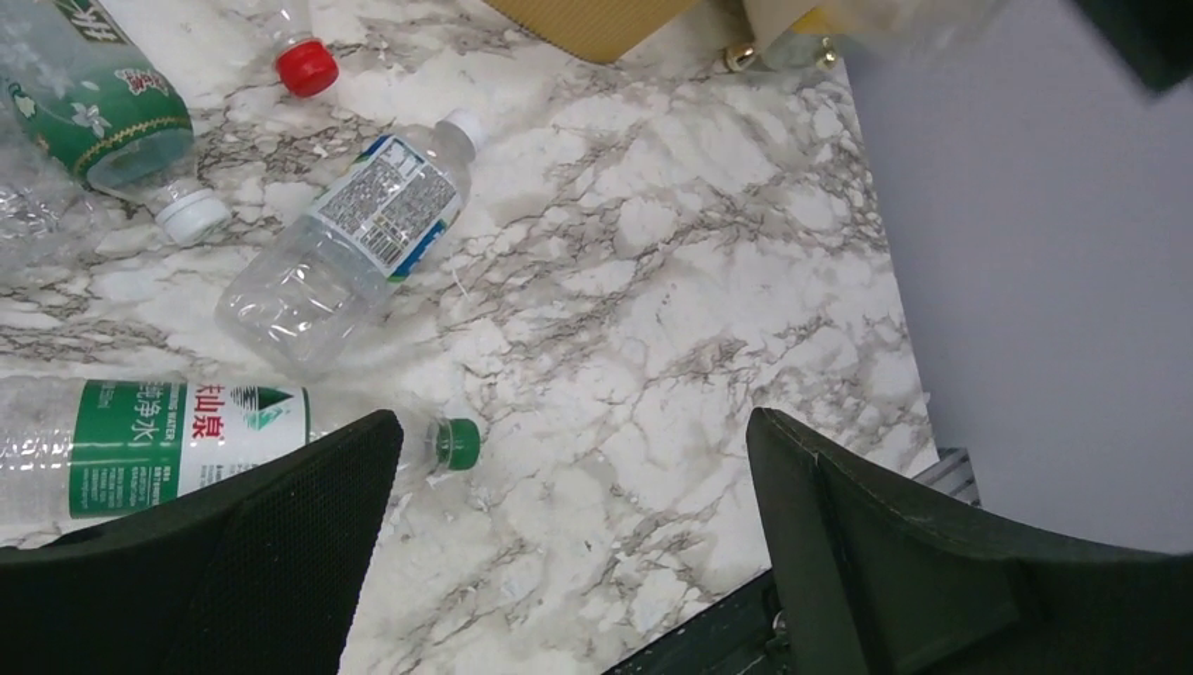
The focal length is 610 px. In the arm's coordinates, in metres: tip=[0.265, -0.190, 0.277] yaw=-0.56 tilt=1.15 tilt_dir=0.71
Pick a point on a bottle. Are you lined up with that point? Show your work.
Bottle: pixel (317, 284)
Where the gripper would land if lowered straight down: (342, 442)
Offset right in the image ≈ -0.030 m
Offset up in the image ≈ 0.079 m
Image right, in the arm's axes = (cos(yaw), sin(yaw)) = (cos(-0.56), sin(-0.56)) = (0.847, -0.531)
Image up, in the arm's axes = (-sin(yaw), cos(yaw)) = (0.531, 0.847)
Move = offset right × image right + offset up × image up = -0.030 × (0.847, -0.531) + 0.079 × (0.531, 0.847) = (0.017, 0.083) m
Goal = tip + move = (0.265, -0.190) + (0.017, 0.083) = (0.282, -0.107) m
Length of the move = √(0.017² + 0.083²) = 0.085 m
Lined up (within 0.02 m)? 0.085 ≥ 0.02, so no
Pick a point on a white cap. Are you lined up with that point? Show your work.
White cap: pixel (196, 214)
Where the gripper would land if lowered straight down: (342, 442)
Offset right in the image ≈ -0.086 m
Offset up in the image ≈ 0.110 m
Image right, in the arm's axes = (cos(yaw), sin(yaw)) = (cos(-0.56), sin(-0.56)) = (0.847, -0.531)
Image up, in the arm's axes = (-sin(yaw), cos(yaw)) = (0.531, 0.847)
Move = offset right × image right + offset up × image up = -0.086 × (0.847, -0.531) + 0.110 × (0.531, 0.847) = (-0.014, 0.139) m
Goal = tip + move = (0.265, -0.190) + (-0.014, 0.139) = (0.251, -0.051) m
Length of the move = √((-0.014)² + 0.139²) = 0.140 m
Lined up (within 0.02 m)? 0.140 ≥ 0.02, so no
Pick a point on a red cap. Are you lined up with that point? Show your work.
Red cap: pixel (308, 71)
Where the gripper would land if lowered straight down: (342, 442)
Offset right in the image ≈ -0.042 m
Offset up in the image ≈ 0.208 m
Image right, in the arm's axes = (cos(yaw), sin(yaw)) = (cos(-0.56), sin(-0.56)) = (0.847, -0.531)
Image up, in the arm's axes = (-sin(yaw), cos(yaw)) = (0.531, 0.847)
Move = offset right × image right + offset up × image up = -0.042 × (0.847, -0.531) + 0.208 × (0.531, 0.847) = (0.075, 0.198) m
Goal = tip + move = (0.265, -0.190) + (0.075, 0.198) = (0.340, 0.008) m
Length of the move = √(0.075² + 0.198²) = 0.212 m
Lined up (within 0.02 m)? 0.212 ≥ 0.02, so no
